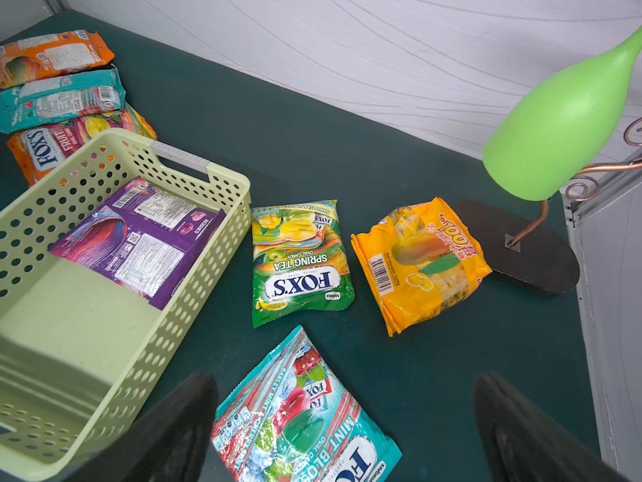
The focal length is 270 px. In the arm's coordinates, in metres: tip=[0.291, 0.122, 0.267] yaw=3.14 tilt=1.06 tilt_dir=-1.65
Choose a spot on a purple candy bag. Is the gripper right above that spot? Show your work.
Purple candy bag: pixel (141, 239)
Going straight down, the gripper lands at: (311, 417)
Gap right in the picture ≈ -0.233 m
Gap up in the picture ≈ 0.180 m
Picture right, in the arm's axes = (cos(yaw), sin(yaw)) = (cos(3.14), sin(3.14)) = (-1.000, 0.002)
Picture up, in the arm's axes = (-sin(yaw), cos(yaw)) = (-0.002, -1.000)
Move = gap right × picture right + gap up × picture up = -0.233 × (-1.000, 0.002) + 0.180 × (-0.002, -1.000) = (0.233, -0.180) m
New position = tip + move = (0.291, 0.122) + (0.233, -0.180) = (0.524, -0.058) m
Length of the move = √(0.233² + (-0.180)²) = 0.294 m
Lined up (within 0.02 m)? 0.294 ≥ 0.02, so no
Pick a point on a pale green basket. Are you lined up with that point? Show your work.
Pale green basket: pixel (60, 350)
Going straight down, the gripper lands at: (311, 417)
Gap right in the picture ≈ -0.280 m
Gap up in the picture ≈ 0.057 m
Picture right, in the arm's axes = (cos(yaw), sin(yaw)) = (cos(3.14), sin(3.14)) = (-1.000, 0.002)
Picture up, in the arm's axes = (-sin(yaw), cos(yaw)) = (-0.002, -1.000)
Move = gap right × picture right + gap up × picture up = -0.280 × (-1.000, 0.002) + 0.057 × (-0.002, -1.000) = (0.280, -0.058) m
New position = tip + move = (0.291, 0.122) + (0.280, -0.058) = (0.571, 0.064) m
Length of the move = √(0.280² + (-0.058)²) = 0.286 m
Lined up (within 0.02 m)? 0.286 ≥ 0.02, so no
